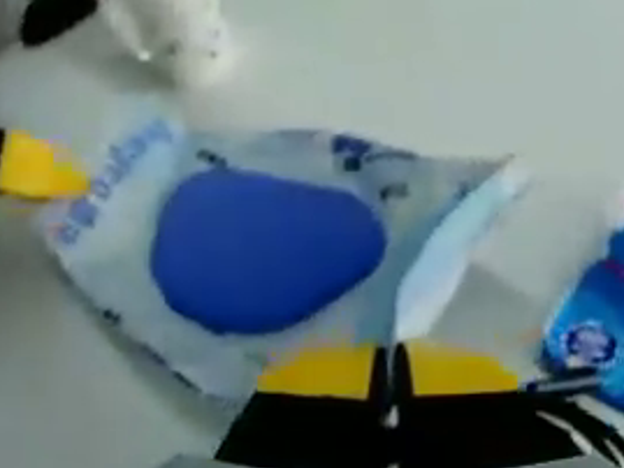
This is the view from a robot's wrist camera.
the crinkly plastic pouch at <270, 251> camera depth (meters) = 0.197
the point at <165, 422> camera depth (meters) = 0.194
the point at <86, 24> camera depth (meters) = 0.430
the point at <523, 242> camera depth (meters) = 0.205
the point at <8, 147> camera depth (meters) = 0.185
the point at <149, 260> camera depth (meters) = 0.223
